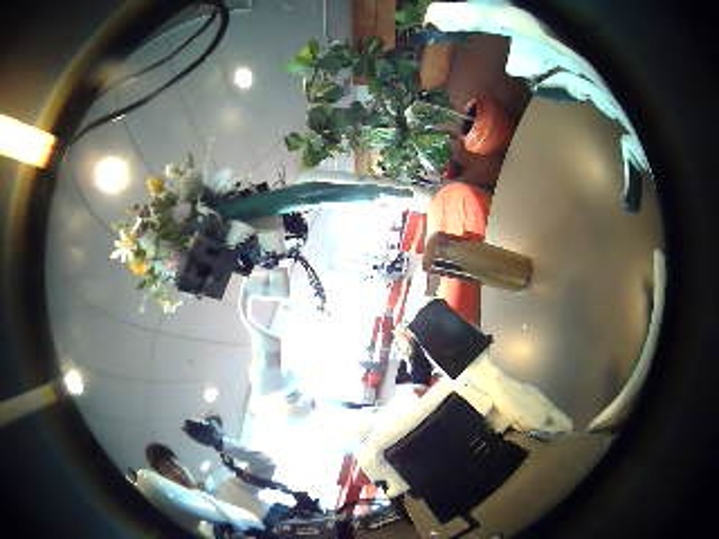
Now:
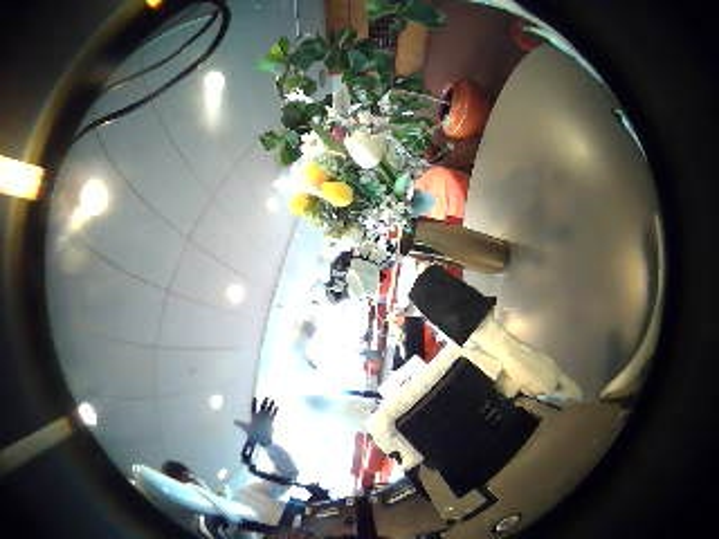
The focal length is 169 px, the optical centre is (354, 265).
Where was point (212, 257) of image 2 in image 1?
hidden
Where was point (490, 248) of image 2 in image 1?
[511, 265]
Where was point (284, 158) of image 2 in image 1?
[306, 160]
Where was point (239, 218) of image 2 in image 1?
hidden
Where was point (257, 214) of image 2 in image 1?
hidden
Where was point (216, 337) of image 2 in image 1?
[218, 332]
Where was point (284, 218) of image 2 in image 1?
hidden
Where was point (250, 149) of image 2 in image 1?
[272, 150]
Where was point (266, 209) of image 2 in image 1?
hidden
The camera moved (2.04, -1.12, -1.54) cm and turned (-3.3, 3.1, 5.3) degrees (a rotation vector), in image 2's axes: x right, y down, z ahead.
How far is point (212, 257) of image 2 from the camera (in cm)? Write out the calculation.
In image 1: hidden, so can't triangulate
Estimated depth ~ 173.4 cm
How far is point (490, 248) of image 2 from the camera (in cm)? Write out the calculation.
In image 1: (511, 265)
Lens distortion: too large to triangulate
Estimated depth ~ 33.5 cm
